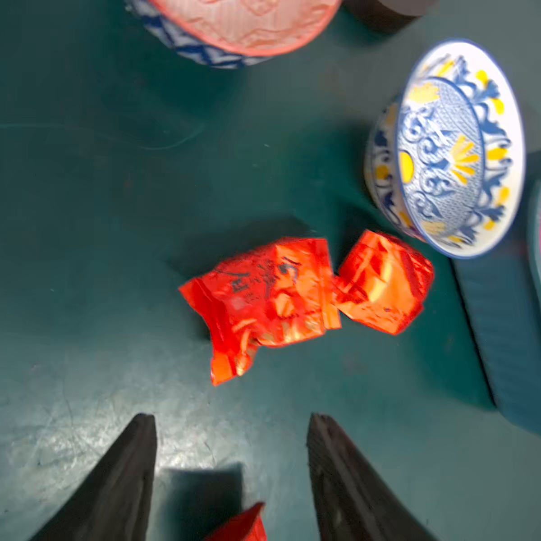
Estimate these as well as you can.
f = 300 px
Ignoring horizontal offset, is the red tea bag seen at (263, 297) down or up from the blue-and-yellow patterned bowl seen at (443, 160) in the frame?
down
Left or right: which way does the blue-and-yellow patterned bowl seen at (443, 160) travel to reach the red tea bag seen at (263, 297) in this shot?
left
